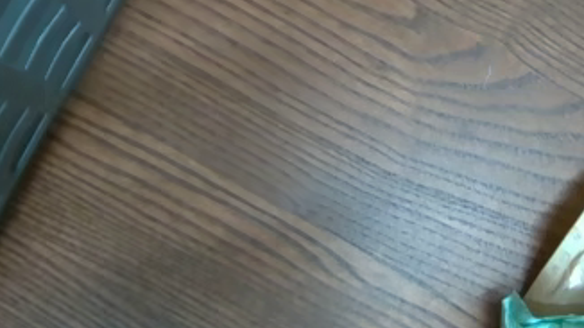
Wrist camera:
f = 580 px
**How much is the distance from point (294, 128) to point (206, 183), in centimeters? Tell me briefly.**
The 3D distance between point (294, 128) and point (206, 183) comes to 5.0 cm.

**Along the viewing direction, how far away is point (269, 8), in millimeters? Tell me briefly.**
The estimated depth of point (269, 8) from the camera is 290 mm.

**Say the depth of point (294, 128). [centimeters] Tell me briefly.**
The distance between the lens and point (294, 128) is 28.7 cm.

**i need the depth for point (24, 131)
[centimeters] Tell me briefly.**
Relative to the camera, point (24, 131) sits at a depth of 24.5 cm.

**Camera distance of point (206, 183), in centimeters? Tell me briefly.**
From where the picture was taken, point (206, 183) is about 28.5 cm away.

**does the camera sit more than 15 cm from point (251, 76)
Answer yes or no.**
yes

